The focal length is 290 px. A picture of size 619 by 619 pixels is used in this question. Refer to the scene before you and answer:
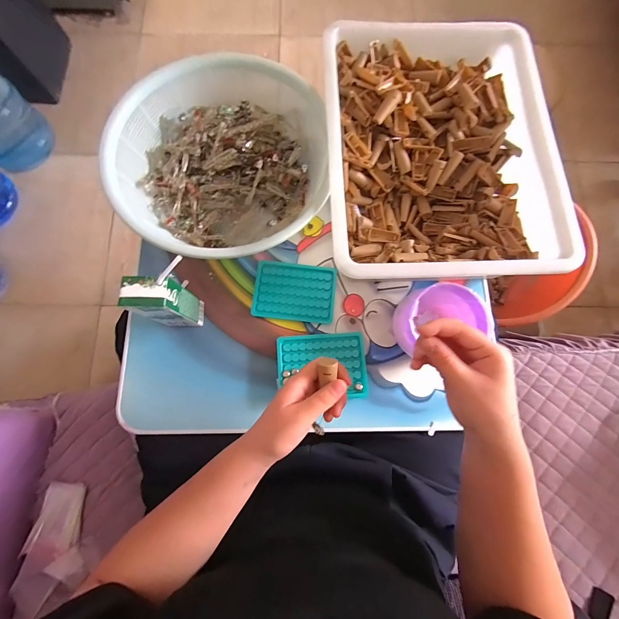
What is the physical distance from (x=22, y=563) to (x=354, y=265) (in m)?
0.68

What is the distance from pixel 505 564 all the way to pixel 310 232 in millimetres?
478

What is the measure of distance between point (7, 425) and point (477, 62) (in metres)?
0.98

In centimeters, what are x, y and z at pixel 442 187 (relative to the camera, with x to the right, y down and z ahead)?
(21.9, -20.2, 47.3)

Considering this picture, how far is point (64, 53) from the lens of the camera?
1.15m

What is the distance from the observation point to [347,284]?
1.571ft

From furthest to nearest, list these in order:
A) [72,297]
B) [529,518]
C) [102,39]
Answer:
[102,39]
[72,297]
[529,518]

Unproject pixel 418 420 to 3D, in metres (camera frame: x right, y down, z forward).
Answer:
(0.168, 0.170, 0.439)

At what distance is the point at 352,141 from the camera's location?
0.45 m

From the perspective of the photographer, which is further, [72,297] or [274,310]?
[72,297]

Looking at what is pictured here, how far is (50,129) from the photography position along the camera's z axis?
1121 mm

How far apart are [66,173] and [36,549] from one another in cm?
119.2

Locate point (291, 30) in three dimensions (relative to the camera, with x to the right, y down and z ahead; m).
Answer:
(-0.077, -1.211, 1.245)

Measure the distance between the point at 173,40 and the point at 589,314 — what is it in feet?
6.52

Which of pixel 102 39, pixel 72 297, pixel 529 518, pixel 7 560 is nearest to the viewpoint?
pixel 529 518

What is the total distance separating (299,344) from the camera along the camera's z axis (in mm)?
435

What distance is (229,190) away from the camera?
1.569ft

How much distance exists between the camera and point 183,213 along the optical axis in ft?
1.56

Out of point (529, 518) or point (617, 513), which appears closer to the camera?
point (529, 518)

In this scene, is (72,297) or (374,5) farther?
(374,5)

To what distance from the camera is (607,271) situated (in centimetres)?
121.1

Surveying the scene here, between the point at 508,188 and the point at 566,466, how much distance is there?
1.536 feet

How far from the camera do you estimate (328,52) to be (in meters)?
0.44
